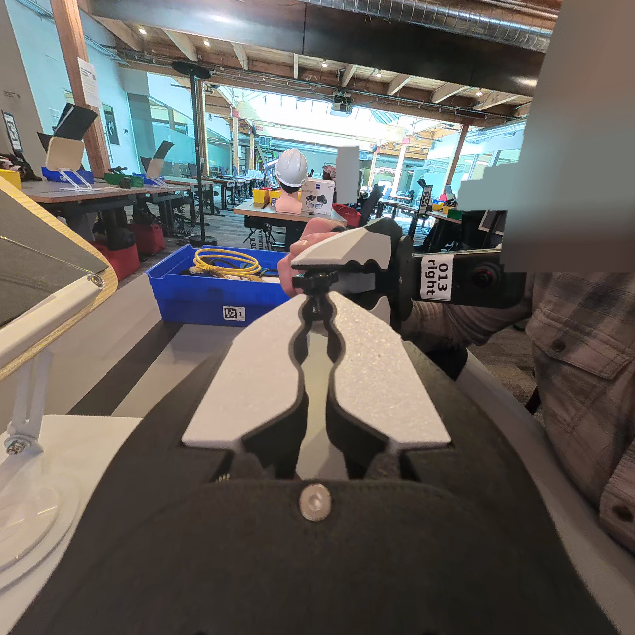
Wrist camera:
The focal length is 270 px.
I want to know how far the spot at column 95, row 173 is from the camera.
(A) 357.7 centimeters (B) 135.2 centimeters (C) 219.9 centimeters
A

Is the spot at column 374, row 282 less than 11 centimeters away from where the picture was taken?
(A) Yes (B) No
B

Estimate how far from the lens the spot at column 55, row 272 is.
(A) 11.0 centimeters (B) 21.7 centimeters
B

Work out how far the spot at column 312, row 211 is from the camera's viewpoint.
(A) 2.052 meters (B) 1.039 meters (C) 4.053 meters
A

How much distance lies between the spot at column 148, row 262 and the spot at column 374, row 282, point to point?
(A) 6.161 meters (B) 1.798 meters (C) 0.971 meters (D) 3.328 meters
D

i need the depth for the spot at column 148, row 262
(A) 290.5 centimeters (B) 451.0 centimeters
A

